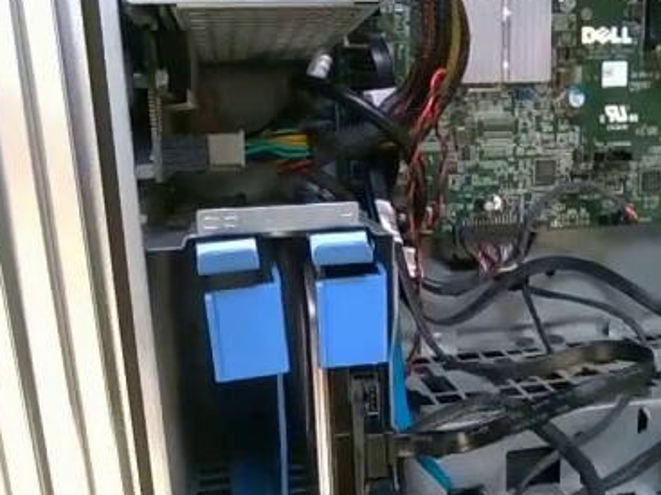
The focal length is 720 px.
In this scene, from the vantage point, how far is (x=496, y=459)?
0.281 m

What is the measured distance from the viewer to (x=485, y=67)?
1.080ft

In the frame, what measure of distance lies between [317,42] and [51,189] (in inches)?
5.79

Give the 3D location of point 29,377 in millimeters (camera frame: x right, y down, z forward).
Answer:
(-140, 60, 333)

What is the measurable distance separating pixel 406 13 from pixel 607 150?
0.121 metres

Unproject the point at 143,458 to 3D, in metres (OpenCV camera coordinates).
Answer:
(-0.050, 0.057, 0.190)

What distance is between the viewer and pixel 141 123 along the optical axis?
20.0cm

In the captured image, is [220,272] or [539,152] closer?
[220,272]

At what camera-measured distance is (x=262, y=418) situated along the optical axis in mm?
318

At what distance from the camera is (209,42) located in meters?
0.243

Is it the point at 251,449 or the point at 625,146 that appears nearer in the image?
the point at 251,449

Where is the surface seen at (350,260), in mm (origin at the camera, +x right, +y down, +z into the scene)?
(6, 4, 196)

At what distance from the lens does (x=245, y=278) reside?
7.77 inches

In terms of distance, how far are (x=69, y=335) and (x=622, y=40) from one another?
11.71 inches

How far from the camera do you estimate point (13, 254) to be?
326mm

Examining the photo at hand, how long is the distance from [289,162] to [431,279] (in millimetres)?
109

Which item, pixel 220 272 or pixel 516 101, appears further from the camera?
pixel 516 101

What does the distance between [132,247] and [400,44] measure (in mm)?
191

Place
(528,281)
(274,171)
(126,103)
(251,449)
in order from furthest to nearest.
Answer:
(528,281) → (251,449) → (274,171) → (126,103)

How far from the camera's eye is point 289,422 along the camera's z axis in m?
0.245

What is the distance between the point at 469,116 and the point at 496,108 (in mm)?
14

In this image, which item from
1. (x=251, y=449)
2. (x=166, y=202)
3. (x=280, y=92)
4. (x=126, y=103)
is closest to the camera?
(x=126, y=103)

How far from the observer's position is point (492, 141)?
0.342 metres
